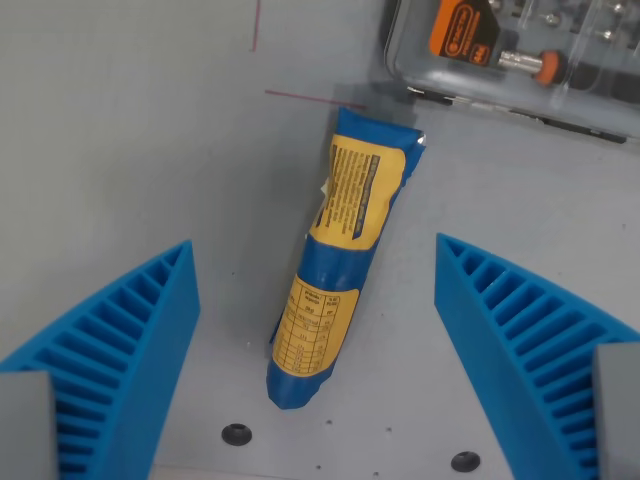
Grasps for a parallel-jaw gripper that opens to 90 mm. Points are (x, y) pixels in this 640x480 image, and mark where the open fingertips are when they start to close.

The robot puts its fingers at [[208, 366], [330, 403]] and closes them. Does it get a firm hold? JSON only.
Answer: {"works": false, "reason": "off_balance"}

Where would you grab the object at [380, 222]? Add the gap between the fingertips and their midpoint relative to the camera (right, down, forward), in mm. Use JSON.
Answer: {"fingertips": [[277, 243], [383, 272]], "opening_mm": 55, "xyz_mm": [4, 6, 297]}

